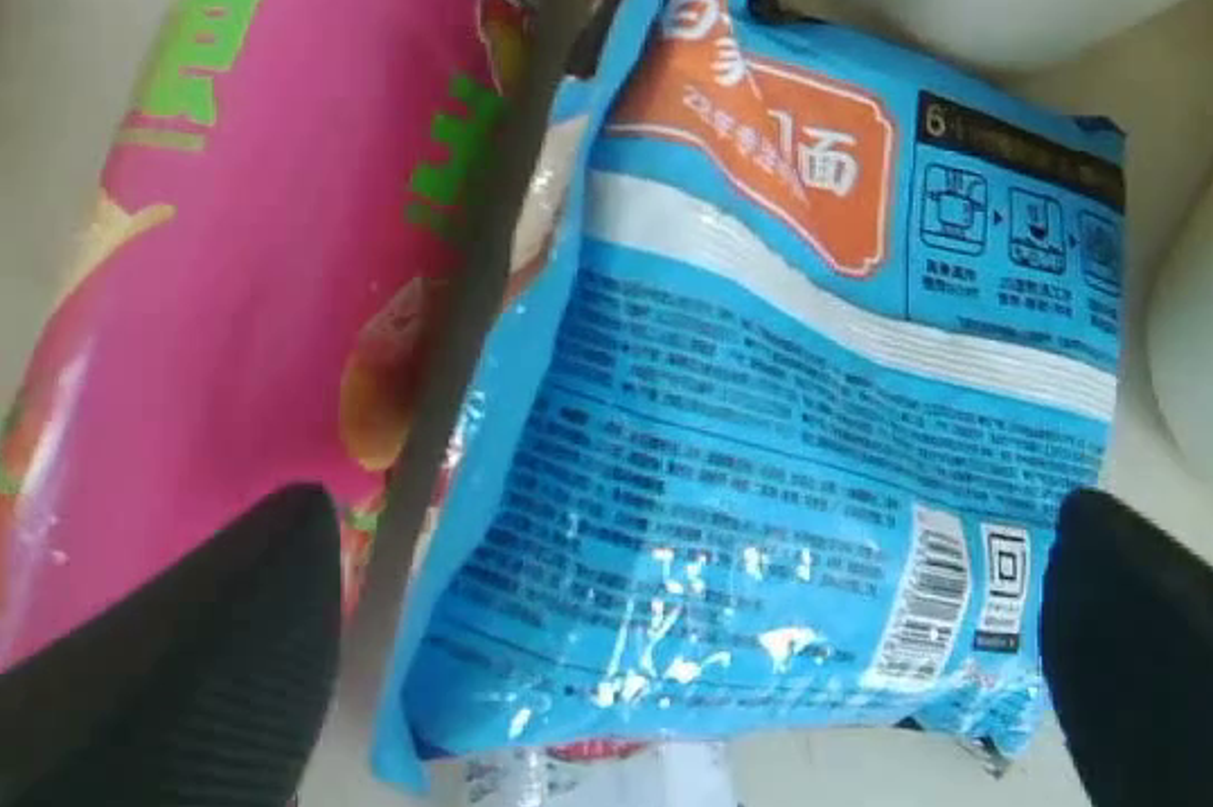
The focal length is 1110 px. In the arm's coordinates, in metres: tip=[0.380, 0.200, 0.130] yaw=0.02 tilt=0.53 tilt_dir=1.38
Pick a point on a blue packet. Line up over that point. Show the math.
Blue packet: at (792, 393)
Where the gripper would land: (673, 533)
Gap right in the image: about 0.019 m
Gap up in the image: about 0.021 m
Image right, in the arm's axes = (cos(yaw), sin(yaw)) = (cos(0.02), sin(0.02)) = (1.000, 0.020)
Image up, in the arm's axes = (-sin(yaw), cos(yaw)) = (-0.020, 1.000)
Move = gap right * image right + gap up * image up = 0.019 * (1.000, 0.020) + 0.021 * (-0.020, 1.000) = (0.019, 0.021) m
New position = tip + move = (0.380, 0.200) + (0.019, 0.021) = (0.399, 0.221) m
Distance to move = sqrt(0.019^2 + 0.021^2) = 0.028 m
Lined up already (within 0.02 m)? 0.028 >= 0.02, so no
